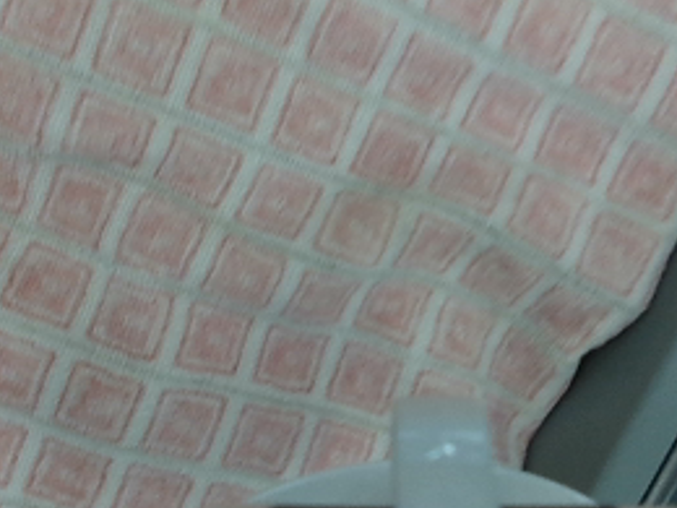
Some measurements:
1. The spot at (x=9, y=24) or the spot at (x=201, y=504), which one's closer?
spot at (x=9, y=24)
2. For this image, determine the depth of the spot at (x=35, y=56). (Unit: cm) A rough figure will do. Number only.
19
3. Determine whether the spot at (x=282, y=157) is positioned at a distance of less than 33 centimeters from the camera.
Yes
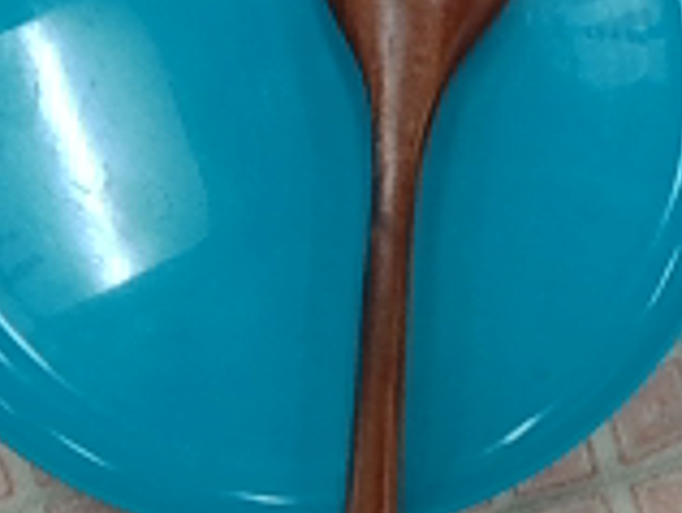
4. For this image, determine the depth of the spot at (x=88, y=476). (Unit: cm) A rough figure will do. Number only.
26
5. Determine whether the spot at (x=615, y=441) is positioned at a distance of less than 20 centimeters from the camera.
No
